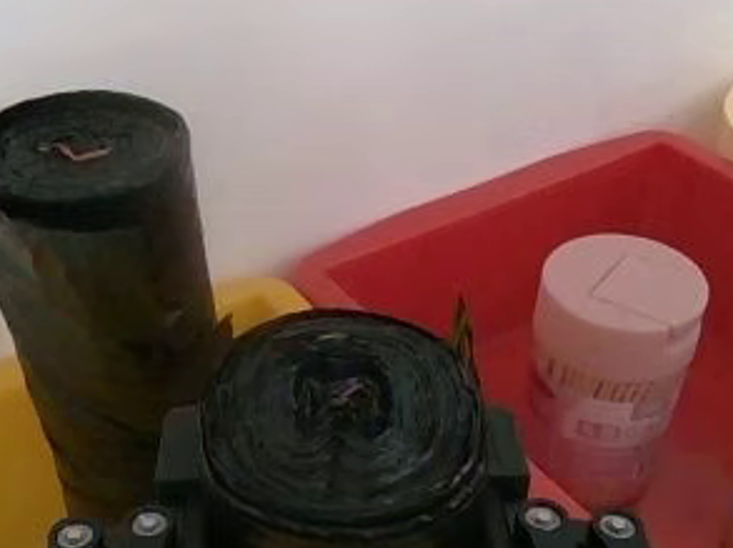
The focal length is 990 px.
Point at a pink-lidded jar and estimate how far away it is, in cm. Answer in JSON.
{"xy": [621, 301], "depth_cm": 29.8}
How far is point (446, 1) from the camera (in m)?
0.319
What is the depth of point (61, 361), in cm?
21.1
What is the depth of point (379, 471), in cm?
15.4
